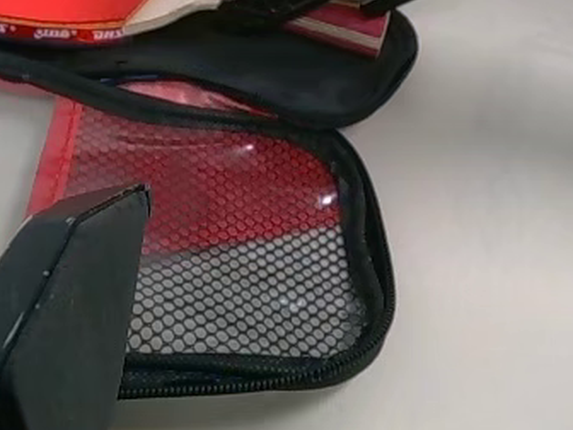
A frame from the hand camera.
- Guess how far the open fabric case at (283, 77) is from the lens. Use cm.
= 30.6
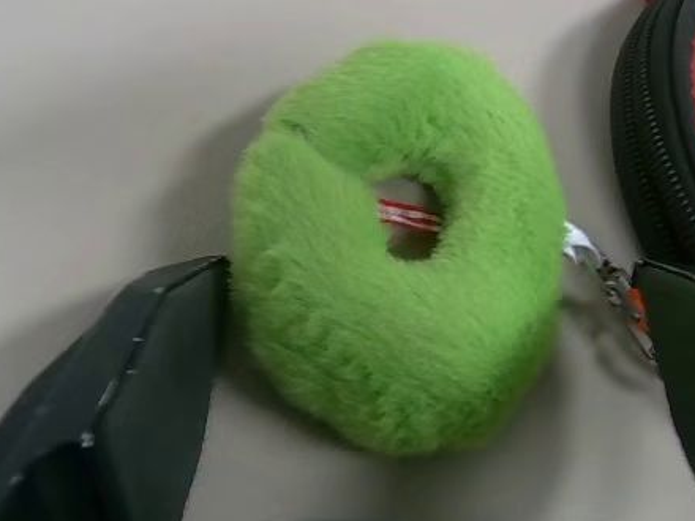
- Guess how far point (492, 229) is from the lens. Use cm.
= 9.8
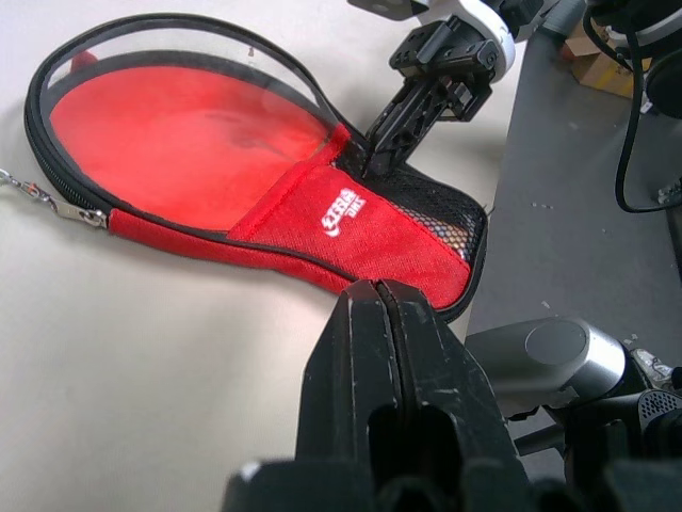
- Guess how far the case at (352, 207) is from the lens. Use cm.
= 24.9
